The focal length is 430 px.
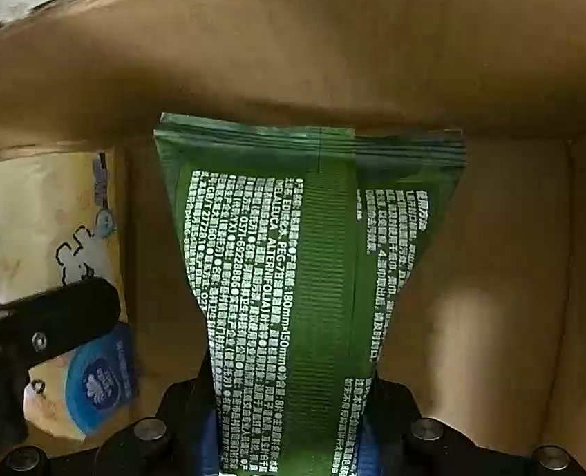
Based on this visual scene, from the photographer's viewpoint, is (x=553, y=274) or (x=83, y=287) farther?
(x=553, y=274)

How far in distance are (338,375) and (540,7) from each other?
9.1 cm

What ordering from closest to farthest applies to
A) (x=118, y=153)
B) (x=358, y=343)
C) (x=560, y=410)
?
1. (x=358, y=343)
2. (x=560, y=410)
3. (x=118, y=153)

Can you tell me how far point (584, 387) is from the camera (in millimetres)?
123

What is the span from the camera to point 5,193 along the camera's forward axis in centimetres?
10.7

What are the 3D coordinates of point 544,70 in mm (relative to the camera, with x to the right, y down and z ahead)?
(67, -45, 94)

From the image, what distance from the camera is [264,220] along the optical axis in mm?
95

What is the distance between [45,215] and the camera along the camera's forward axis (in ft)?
0.353

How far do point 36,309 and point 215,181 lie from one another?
57 millimetres

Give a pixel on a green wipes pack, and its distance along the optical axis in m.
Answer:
[302, 296], 0.091 m

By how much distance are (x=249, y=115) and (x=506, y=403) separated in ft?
0.517

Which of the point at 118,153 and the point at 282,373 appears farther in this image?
the point at 118,153

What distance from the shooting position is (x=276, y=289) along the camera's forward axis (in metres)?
0.091

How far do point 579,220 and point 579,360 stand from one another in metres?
0.054

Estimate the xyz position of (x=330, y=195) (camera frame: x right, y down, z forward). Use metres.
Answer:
(0.009, -0.010, 0.097)

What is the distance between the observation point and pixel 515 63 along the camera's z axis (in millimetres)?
95

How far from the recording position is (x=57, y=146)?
0.648ft

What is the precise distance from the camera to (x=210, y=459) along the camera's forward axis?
0.081 metres
